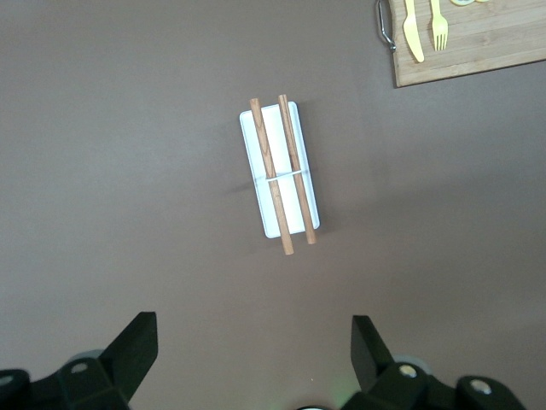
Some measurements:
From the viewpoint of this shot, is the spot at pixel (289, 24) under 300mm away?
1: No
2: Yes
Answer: 1
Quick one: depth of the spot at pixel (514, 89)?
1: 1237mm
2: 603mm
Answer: 2
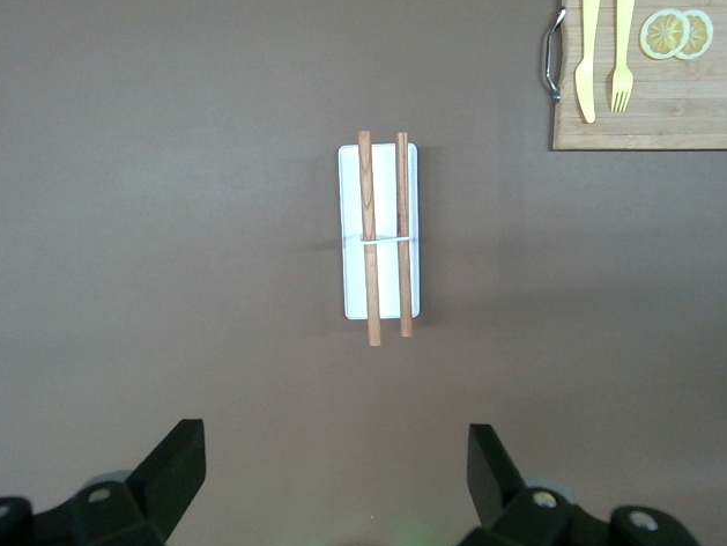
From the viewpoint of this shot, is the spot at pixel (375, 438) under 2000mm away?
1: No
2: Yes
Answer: 2
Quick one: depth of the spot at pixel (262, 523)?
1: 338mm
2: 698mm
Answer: 2
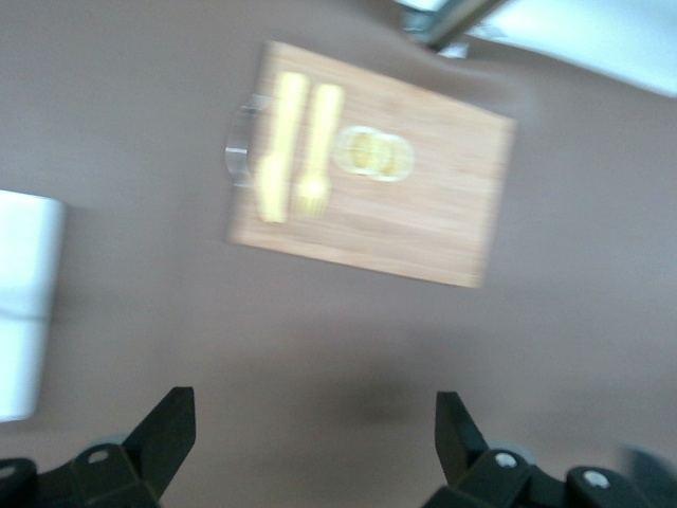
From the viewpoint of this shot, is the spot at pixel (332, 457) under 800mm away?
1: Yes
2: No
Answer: 1
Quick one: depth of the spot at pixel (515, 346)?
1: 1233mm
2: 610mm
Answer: 2
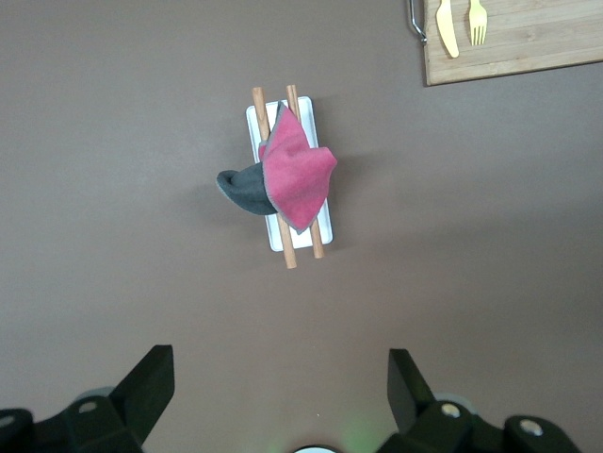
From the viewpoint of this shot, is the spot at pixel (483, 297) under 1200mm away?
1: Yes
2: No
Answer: 1
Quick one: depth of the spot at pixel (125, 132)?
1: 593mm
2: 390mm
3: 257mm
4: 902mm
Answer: 1
